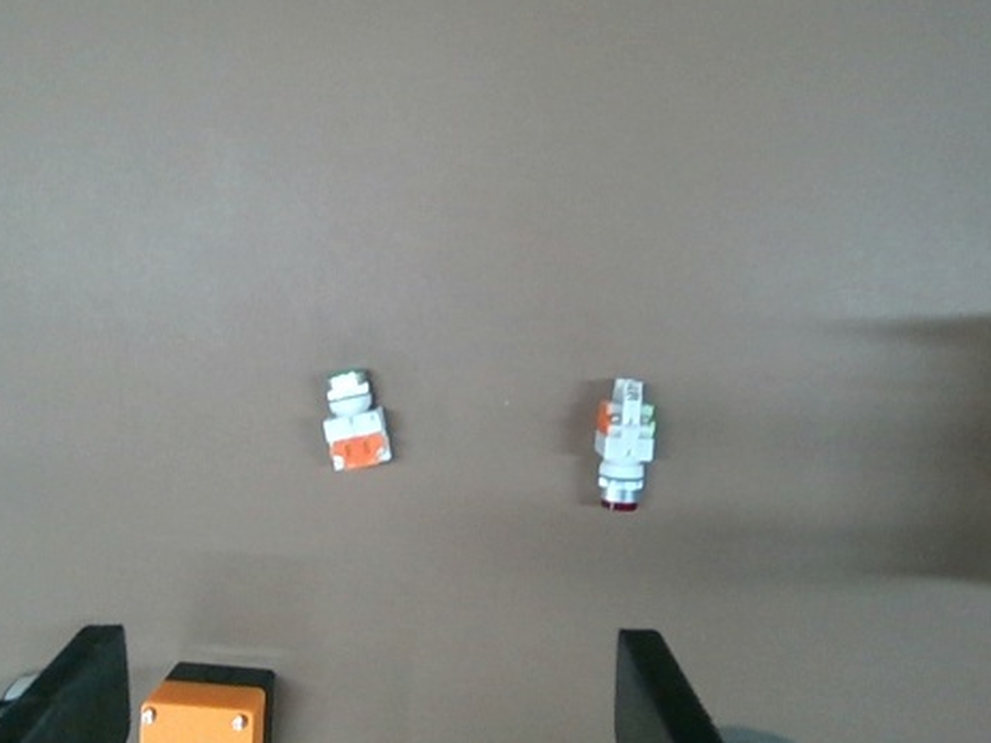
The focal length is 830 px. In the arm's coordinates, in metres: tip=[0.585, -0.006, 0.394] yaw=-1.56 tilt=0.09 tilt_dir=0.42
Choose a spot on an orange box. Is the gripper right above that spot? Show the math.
Orange box: at (206, 718)
Where the gripper would land: (431, 449)
Error right in the image ≈ -0.144 m
Error up in the image ≈ -0.160 m
Image right, in the arm's axes = (cos(yaw), sin(yaw)) = (cos(-1.56), sin(-1.56)) = (0.011, -1.000)
Image up, in the arm's axes = (-sin(yaw), cos(yaw)) = (1.000, 0.011)
Move = error right · image right + error up · image up = -0.144 · (0.011, -1.000) + (-0.160) · (1.000, 0.011) = (-0.162, 0.142) m
Target = tip + move = (0.585, -0.006) + (-0.162, 0.142) = (0.423, 0.136) m
Distance to move = √((-0.162)² + 0.142²) = 0.215 m
Lined up (within 0.02 m)? 0.215 ≥ 0.02, so no
